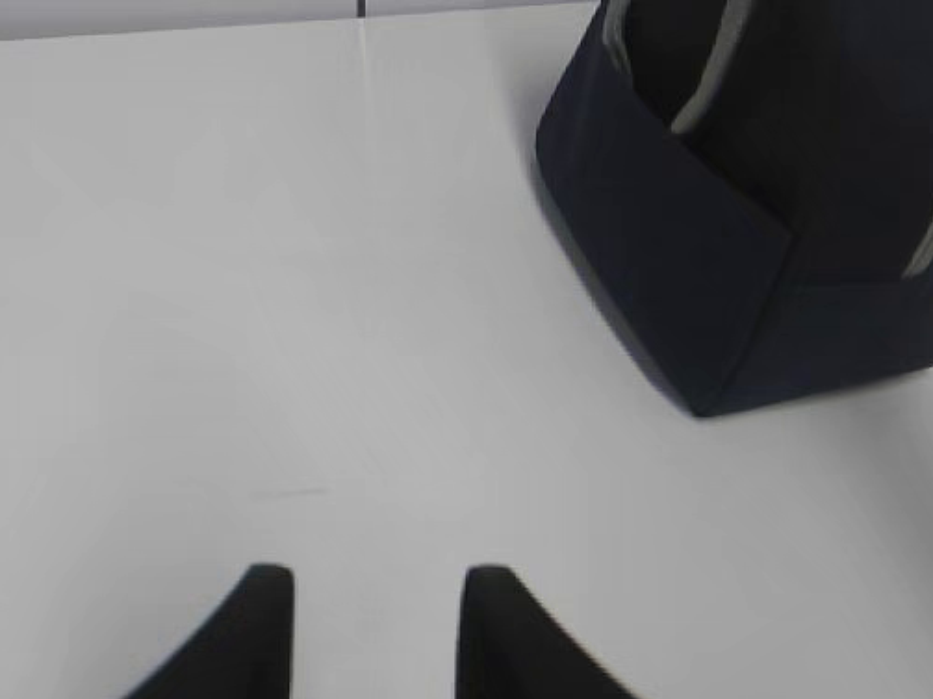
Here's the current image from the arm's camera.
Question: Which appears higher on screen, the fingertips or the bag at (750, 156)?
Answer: The bag at (750, 156)

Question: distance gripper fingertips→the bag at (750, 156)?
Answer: About 32.9 cm

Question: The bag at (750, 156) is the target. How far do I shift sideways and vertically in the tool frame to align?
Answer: 15.4 cm right, 3.6 cm up

